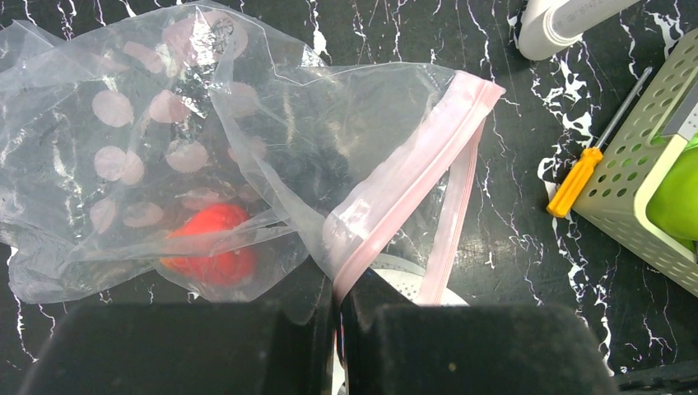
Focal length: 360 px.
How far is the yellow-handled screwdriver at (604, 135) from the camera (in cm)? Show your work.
True size ~ 16.2 cm
Endpoints: (554, 215), (648, 67)
Size in the image = sqrt((648 - 554)**2 + (215 - 67)**2) = 175 px
Depth = focal length * true size / size in the image = 360 * 16.2 / 175 = 33.3 cm
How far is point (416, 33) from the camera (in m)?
0.309
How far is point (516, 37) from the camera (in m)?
0.314
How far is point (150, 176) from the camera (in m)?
0.288
